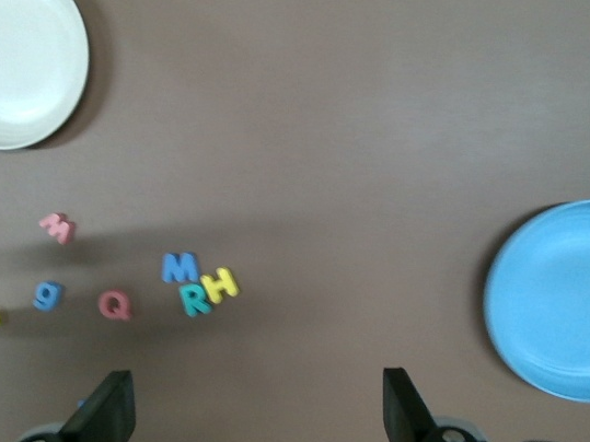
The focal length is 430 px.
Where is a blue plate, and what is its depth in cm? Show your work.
Position in the image: (560, 283)
Endpoints: (559, 206), (559, 396)
Apparent size = 396 - 206 = 190 px
Real size ~ 18.9 cm
Depth = focal length * real size / apparent size = 430 * 18.9 / 190 = 42.8 cm
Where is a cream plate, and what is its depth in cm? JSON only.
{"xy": [11, 37], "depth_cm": 45.8}
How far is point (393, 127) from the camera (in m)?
0.43
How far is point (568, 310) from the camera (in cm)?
41.9
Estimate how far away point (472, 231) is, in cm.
42.9
